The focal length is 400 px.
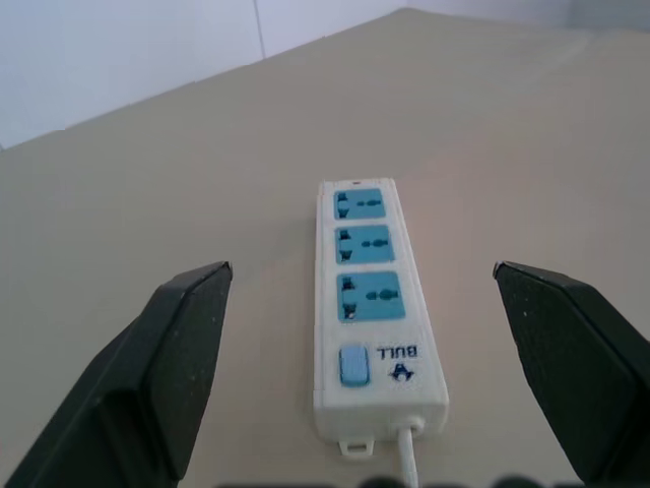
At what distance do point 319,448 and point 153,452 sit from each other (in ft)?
0.433

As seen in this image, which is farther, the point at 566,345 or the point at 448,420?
the point at 448,420

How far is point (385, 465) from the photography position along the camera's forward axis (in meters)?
0.175

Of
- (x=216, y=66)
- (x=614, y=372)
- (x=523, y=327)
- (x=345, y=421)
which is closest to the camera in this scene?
(x=614, y=372)

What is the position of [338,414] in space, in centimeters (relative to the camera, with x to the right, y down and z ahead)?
(0.5, 6.6, 15.6)

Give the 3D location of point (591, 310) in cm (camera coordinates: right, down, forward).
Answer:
(4.7, 1.2, 7.1)

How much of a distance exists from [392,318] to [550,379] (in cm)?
10.4

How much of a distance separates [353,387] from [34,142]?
0.522 metres

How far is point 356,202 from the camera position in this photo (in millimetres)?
259

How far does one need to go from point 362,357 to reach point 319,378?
19mm

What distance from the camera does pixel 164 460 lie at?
67 millimetres

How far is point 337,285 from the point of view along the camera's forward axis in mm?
202

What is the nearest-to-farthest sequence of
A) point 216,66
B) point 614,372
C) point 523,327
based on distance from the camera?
1. point 614,372
2. point 523,327
3. point 216,66

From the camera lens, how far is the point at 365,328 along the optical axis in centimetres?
17.9

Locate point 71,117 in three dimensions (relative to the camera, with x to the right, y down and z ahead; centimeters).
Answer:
(-32.5, -16.5, 50.8)

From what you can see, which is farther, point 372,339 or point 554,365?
point 372,339

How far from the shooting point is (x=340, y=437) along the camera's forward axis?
16.7cm

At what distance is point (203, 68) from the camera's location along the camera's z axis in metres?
0.601

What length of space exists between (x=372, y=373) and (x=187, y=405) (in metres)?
0.103

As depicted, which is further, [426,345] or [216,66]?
[216,66]

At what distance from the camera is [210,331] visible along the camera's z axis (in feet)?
0.283

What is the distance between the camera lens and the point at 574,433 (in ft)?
0.236

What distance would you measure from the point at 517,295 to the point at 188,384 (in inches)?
2.92
